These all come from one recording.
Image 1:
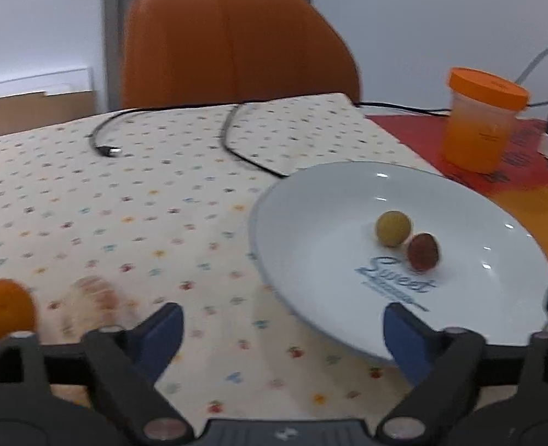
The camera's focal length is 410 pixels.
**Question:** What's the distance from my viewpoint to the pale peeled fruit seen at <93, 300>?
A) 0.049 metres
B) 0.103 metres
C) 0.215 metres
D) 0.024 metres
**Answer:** C) 0.215 metres

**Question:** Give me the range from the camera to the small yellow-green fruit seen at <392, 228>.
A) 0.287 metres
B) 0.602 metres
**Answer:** A) 0.287 metres

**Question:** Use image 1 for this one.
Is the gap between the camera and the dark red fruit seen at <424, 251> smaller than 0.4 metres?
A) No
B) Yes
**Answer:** B) Yes

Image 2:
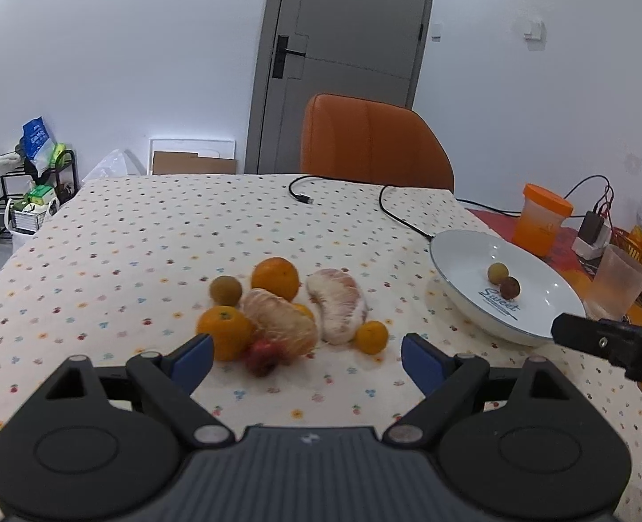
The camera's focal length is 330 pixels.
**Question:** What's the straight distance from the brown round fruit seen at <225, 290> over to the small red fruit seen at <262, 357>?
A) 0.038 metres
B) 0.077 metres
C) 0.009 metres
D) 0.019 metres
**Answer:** B) 0.077 metres

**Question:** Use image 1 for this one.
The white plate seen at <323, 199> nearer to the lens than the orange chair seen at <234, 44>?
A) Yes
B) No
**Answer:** A) Yes

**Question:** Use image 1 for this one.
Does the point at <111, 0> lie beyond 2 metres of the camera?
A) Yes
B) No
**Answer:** B) No

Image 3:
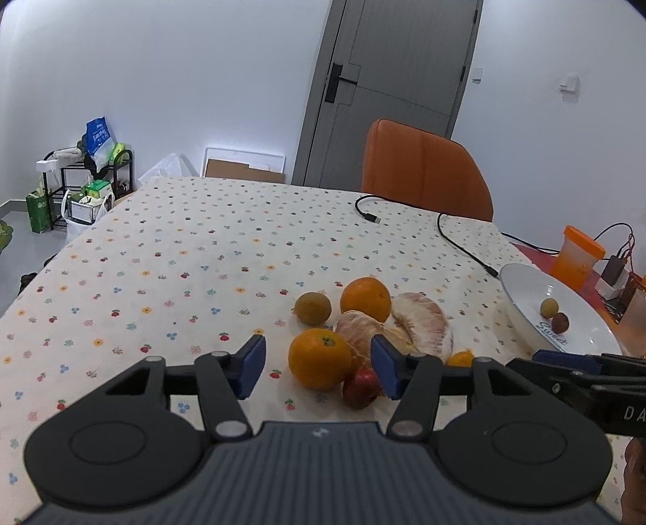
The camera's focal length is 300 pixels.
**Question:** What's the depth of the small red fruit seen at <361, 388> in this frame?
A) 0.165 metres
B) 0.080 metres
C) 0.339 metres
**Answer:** A) 0.165 metres

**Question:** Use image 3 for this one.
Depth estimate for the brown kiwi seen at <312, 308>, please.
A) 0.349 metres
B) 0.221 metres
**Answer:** B) 0.221 metres

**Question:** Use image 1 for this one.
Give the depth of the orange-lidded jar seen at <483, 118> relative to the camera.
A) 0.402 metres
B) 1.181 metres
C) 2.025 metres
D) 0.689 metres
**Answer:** A) 0.402 metres

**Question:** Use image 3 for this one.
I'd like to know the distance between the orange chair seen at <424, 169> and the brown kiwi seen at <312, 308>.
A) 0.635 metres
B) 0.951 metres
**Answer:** A) 0.635 metres

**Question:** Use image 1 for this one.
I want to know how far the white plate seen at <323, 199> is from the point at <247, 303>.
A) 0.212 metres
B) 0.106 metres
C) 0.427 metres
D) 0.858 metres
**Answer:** B) 0.106 metres

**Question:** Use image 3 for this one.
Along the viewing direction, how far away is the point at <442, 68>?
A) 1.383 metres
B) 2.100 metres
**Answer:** A) 1.383 metres

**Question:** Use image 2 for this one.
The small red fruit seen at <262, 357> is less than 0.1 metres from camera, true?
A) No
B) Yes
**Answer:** A) No

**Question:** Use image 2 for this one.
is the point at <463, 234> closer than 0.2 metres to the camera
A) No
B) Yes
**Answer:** A) No

